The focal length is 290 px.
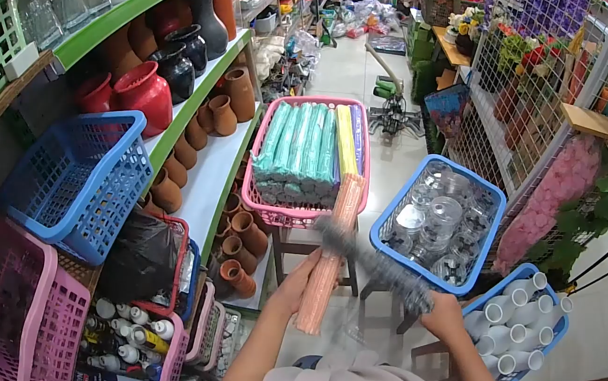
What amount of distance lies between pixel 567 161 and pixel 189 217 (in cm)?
123.9

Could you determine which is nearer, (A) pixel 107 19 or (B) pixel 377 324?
(A) pixel 107 19

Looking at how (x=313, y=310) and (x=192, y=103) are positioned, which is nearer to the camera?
(x=313, y=310)

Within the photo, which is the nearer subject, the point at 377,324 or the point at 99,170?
the point at 99,170

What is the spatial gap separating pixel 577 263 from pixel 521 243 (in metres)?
0.96

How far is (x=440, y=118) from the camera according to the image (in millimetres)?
1483

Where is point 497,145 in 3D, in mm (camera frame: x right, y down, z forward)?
(843, -187, 1038)

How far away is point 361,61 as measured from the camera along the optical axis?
2.79m

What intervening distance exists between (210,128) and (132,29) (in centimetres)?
64.6

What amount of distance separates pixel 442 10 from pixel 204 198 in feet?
6.85

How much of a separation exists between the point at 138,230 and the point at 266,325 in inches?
16.36

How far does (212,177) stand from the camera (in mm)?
1107

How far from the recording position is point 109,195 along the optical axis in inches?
16.87

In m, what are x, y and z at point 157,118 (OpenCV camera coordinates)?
(-0.373, -0.172, 0.640)

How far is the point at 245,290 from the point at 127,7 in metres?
1.16

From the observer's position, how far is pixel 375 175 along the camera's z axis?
6.276 ft

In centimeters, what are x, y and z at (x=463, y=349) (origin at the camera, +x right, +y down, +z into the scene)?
(26.4, 28.2, 38.4)

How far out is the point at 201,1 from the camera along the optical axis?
0.76 metres

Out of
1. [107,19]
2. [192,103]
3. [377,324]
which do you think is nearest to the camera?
[107,19]

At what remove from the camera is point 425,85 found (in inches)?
82.77

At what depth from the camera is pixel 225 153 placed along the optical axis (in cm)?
118.9

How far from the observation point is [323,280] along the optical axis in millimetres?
464

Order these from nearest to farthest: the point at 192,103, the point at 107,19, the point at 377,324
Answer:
1. the point at 107,19
2. the point at 192,103
3. the point at 377,324
